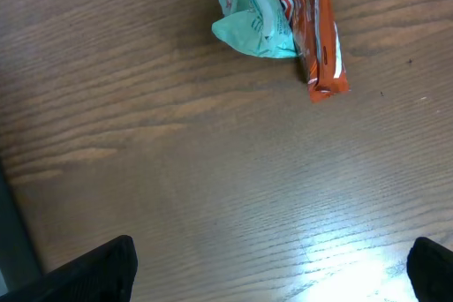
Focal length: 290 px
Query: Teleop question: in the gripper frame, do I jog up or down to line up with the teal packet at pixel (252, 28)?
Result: up
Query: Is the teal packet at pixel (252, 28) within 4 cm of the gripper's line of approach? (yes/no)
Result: no
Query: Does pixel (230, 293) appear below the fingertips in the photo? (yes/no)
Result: yes
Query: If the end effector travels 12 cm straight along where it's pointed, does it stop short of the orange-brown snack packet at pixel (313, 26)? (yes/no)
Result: yes
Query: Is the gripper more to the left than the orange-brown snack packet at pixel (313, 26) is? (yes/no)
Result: yes
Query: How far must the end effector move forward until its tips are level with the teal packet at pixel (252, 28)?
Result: 6.7 in
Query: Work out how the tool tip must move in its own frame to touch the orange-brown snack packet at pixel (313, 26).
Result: 1.4 in to the right / 2.4 in up / 7.1 in forward
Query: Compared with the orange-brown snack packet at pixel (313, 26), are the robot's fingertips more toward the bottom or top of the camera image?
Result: bottom
